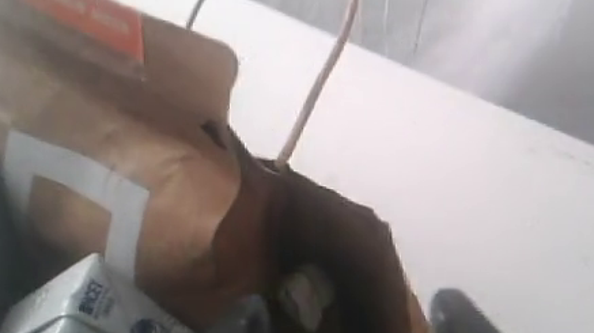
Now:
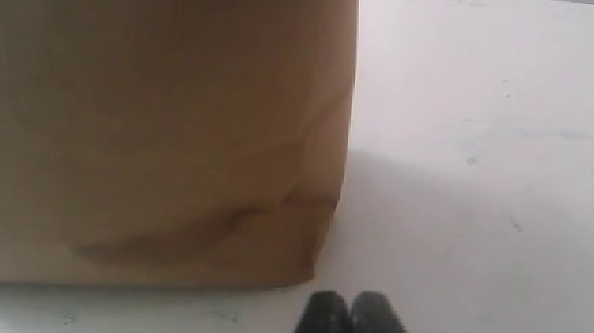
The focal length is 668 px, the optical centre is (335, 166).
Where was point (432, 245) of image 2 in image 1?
out of view
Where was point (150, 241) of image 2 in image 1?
out of view
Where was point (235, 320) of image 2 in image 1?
out of view
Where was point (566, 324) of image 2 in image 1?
out of view
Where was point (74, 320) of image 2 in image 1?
out of view
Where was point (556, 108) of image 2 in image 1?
out of view
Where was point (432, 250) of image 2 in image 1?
out of view
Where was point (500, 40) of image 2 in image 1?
out of view
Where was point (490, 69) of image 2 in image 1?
out of view
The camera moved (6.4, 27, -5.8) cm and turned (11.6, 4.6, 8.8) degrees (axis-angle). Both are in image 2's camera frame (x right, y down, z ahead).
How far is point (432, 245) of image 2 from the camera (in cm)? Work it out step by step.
Same point in image 1: out of view, so can't triangulate
Estimated depth ≈ 39.0 cm
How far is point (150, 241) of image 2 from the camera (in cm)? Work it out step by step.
Same point in image 1: out of view, so can't triangulate
Estimated depth ≈ 31.6 cm
